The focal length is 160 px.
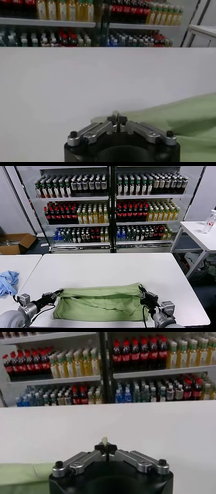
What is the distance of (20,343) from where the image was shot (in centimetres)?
155.5

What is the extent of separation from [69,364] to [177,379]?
0.98 m

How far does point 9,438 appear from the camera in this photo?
0.50 metres

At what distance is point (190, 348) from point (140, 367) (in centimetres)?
38.9

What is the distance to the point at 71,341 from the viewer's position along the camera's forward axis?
150.5 cm

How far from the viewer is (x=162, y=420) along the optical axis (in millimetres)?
516

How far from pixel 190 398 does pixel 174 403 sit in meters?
0.87

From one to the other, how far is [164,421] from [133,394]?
2.958 feet

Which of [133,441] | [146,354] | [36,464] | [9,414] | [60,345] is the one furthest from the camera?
[60,345]

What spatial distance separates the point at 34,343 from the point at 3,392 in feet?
1.91

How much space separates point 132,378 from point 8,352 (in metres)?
1.27

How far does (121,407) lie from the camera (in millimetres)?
619

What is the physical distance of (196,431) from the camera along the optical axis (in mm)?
456

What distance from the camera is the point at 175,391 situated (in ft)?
4.40

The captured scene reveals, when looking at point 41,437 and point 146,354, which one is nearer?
point 41,437

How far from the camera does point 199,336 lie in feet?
4.25

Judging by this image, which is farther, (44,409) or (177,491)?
(44,409)

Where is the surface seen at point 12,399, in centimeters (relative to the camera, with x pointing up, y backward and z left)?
(13.3, -152.6, 95.8)

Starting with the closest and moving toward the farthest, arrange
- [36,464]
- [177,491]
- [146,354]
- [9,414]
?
1. [177,491]
2. [36,464]
3. [9,414]
4. [146,354]

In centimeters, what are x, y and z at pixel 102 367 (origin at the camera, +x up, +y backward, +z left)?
(34.7, -121.0, 4.1)

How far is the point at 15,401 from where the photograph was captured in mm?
1546

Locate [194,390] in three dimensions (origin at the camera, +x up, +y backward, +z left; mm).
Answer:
(188, -1322, -714)

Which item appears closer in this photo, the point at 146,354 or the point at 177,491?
the point at 177,491
